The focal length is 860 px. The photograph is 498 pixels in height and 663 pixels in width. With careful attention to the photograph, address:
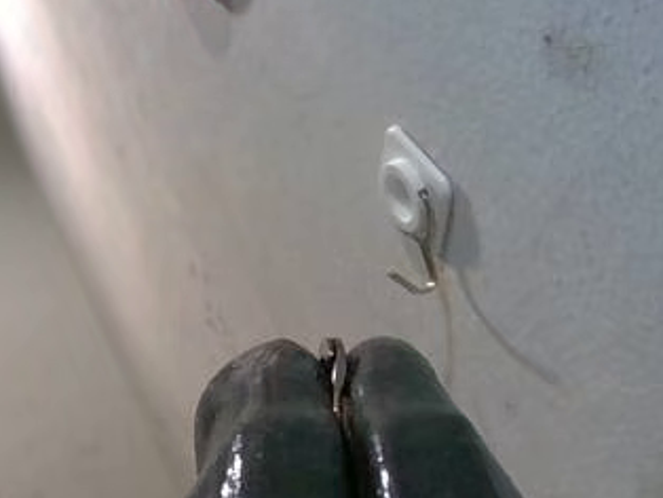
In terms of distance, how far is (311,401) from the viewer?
0.078m

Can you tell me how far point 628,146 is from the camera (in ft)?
0.774

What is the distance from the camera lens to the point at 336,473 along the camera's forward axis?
6.8cm

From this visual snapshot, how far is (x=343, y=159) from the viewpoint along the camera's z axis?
422 millimetres

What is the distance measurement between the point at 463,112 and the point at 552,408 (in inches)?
4.42

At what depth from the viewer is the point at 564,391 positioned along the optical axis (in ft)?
1.003

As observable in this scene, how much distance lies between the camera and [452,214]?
0.341 meters

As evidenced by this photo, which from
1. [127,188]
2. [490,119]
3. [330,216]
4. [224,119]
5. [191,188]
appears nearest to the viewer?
[490,119]

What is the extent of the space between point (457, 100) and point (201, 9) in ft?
0.935

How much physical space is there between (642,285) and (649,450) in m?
0.059

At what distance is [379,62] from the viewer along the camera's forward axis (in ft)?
1.164

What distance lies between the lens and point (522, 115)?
274mm

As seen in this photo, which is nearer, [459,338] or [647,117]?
[647,117]

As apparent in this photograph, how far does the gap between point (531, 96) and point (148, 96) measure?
54.2cm

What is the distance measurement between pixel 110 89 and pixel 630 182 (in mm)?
705

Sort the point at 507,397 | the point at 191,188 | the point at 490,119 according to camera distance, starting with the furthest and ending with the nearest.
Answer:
1. the point at 191,188
2. the point at 507,397
3. the point at 490,119

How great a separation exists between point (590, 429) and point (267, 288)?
14.18 inches

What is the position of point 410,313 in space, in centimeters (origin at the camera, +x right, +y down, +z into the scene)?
(3.6, 3.1, 40.7)

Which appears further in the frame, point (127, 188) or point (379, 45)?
point (127, 188)

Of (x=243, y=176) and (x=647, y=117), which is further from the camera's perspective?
(x=243, y=176)

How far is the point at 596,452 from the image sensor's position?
0.983ft

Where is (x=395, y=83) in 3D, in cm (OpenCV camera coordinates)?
(2.4, -6.4, 34.7)

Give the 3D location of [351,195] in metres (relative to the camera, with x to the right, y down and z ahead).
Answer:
(0.009, -0.026, 0.429)
